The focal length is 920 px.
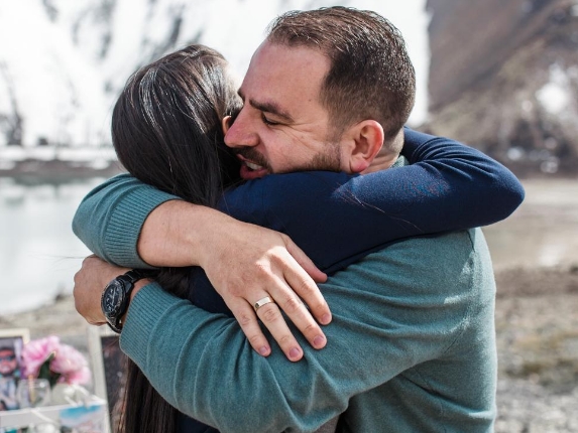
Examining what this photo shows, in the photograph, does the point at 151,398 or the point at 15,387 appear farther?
the point at 15,387

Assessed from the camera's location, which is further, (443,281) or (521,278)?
(521,278)

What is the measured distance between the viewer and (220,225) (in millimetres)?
1463

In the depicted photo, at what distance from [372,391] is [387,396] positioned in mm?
36

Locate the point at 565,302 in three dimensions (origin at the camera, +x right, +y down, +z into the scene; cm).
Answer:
(531, 166, 1784)

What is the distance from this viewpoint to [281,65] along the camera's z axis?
147 cm

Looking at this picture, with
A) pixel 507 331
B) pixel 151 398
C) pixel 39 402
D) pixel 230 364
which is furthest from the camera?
pixel 507 331

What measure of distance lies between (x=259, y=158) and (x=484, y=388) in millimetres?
559

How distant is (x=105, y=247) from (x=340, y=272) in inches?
17.4

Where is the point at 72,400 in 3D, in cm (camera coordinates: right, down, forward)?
(-74, 63, 313)

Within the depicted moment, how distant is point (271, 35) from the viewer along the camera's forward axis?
4.93ft

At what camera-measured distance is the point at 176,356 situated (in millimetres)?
1402

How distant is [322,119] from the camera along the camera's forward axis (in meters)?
1.49

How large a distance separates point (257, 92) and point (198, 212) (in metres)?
0.22

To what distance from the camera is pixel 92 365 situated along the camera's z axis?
10.7 ft

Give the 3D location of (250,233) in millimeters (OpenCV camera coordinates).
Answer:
(-60, 26, 1436)

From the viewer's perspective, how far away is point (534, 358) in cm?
1139

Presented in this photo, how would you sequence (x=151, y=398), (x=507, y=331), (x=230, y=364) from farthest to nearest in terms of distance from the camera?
(x=507, y=331), (x=151, y=398), (x=230, y=364)

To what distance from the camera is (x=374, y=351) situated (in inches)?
55.0

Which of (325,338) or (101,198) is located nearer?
(325,338)

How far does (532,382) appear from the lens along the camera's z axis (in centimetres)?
1009

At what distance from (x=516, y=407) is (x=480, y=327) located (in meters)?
7.45

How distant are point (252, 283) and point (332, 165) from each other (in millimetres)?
269
